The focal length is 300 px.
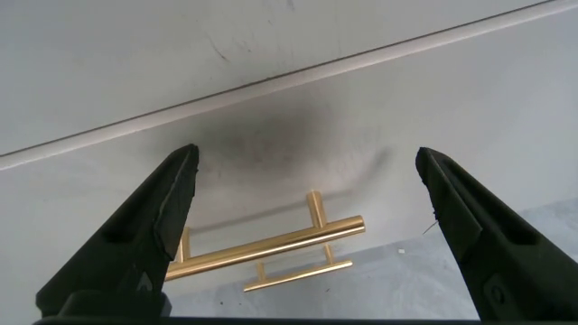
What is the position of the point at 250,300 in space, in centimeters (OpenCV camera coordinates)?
(-7.6, 29.9, 62.8)

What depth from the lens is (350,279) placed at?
0.608m

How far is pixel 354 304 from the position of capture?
1.931 ft

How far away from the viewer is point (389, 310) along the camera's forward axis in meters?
0.570

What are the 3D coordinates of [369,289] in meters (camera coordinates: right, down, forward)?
(0.170, 0.262, 0.594)

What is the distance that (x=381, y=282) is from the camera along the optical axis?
594mm

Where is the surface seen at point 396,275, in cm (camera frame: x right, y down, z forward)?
(22.2, 23.4, 59.3)

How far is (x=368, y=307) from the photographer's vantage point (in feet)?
1.906

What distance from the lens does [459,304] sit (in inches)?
21.25

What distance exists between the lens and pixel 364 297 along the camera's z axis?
0.590 meters

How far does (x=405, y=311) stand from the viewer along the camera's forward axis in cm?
55.7

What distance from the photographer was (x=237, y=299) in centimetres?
63.6
